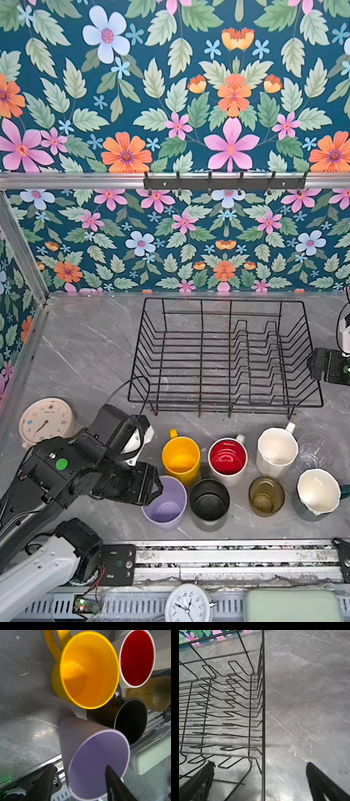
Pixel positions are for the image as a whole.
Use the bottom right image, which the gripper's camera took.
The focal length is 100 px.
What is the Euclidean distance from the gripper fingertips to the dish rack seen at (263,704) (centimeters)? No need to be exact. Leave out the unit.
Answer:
10
